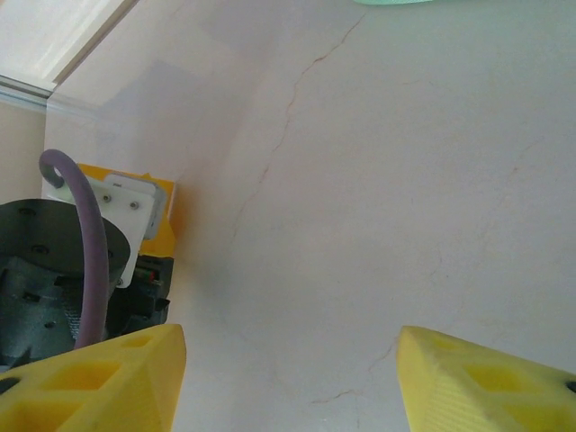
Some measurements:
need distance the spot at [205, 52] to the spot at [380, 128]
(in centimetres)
roughly 23.5 centimetres
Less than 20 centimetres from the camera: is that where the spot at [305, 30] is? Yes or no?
no
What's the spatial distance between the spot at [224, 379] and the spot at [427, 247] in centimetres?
roughly 21.1 centimetres
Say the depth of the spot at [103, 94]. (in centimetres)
roughly 54.3 centimetres
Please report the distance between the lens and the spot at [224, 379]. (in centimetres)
roughly 30.9 centimetres
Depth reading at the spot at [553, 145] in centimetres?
roughly 17.5 centimetres
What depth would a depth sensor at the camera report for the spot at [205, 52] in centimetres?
roughly 37.6 centimetres
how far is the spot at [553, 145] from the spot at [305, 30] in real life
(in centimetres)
roughly 20.1 centimetres
